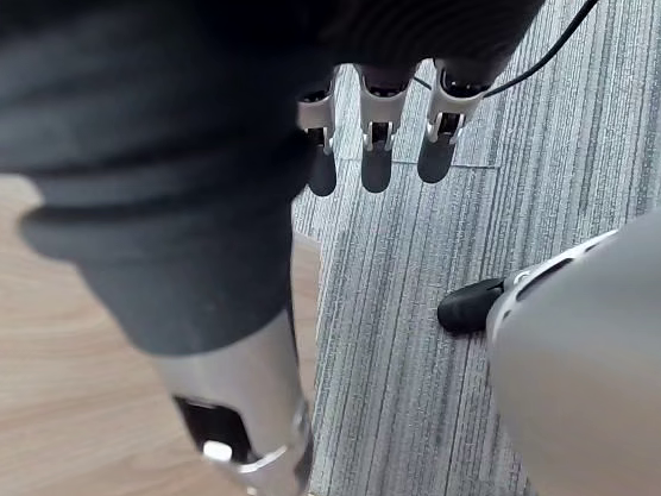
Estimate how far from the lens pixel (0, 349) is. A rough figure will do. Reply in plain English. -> From the lens, pixel (0, 349) is about 207 millimetres away.
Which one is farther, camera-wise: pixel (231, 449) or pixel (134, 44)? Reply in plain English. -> Out of pixel (231, 449) and pixel (134, 44), the one further from the camera is pixel (231, 449).
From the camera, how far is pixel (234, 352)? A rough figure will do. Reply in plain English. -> Relative to the camera, pixel (234, 352) sits at a depth of 62 millimetres.
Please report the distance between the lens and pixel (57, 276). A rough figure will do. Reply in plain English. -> The camera sees pixel (57, 276) at a depth of 239 millimetres.
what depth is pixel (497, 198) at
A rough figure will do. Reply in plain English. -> The estimated depth of pixel (497, 198) from the camera is 584 millimetres.
